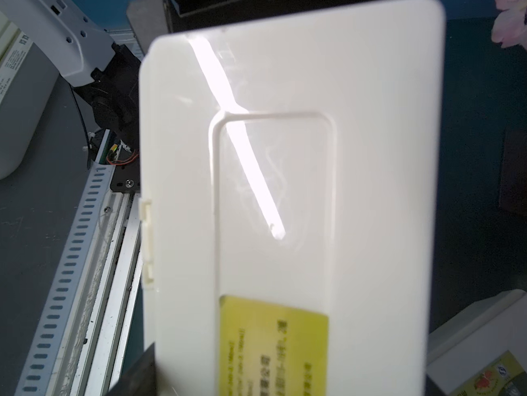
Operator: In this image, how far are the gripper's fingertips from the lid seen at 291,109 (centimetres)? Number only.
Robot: 7.9
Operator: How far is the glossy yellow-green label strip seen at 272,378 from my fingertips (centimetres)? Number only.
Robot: 2.6
